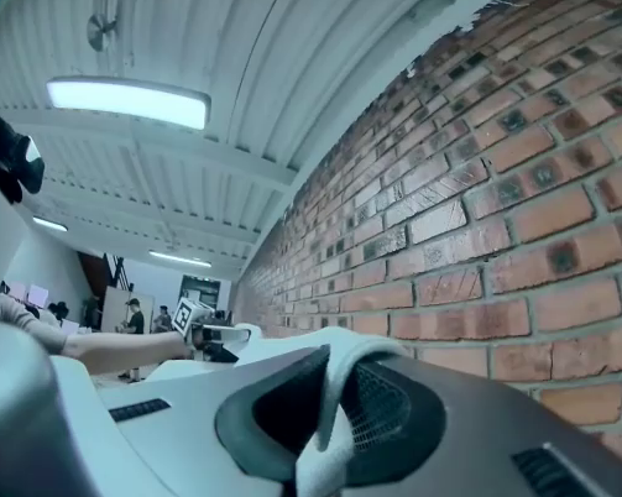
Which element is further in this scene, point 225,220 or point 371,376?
point 225,220

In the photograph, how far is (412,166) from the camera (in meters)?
0.378

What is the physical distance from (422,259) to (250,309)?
6.583ft

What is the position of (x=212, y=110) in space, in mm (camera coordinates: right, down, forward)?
(-734, -985, 1119)

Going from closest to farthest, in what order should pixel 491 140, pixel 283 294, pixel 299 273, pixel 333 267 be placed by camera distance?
pixel 491 140 < pixel 333 267 < pixel 299 273 < pixel 283 294

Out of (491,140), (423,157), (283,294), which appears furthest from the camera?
(283,294)

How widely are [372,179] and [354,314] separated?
0.381 metres

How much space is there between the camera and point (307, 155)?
1.481m

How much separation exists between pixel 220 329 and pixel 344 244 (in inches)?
15.82

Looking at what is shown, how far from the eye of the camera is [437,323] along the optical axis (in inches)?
9.96

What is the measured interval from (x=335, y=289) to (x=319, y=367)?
0.479m

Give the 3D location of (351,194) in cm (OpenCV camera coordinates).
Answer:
(13.2, -17.9, 59.4)

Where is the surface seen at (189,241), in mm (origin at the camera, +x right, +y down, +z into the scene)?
(-2456, -144, 3516)

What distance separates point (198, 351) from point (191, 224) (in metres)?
2.772

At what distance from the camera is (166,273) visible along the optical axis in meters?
5.024

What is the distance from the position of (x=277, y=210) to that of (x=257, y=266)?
71.4 cm

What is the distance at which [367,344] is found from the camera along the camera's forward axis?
0.291ft

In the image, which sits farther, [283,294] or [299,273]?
[283,294]

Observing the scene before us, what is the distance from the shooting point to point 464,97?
26.0 cm

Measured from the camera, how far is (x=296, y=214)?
113.7 centimetres

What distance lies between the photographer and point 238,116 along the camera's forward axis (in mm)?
1179

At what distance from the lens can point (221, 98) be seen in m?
1.031

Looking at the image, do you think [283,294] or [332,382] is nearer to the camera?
[332,382]
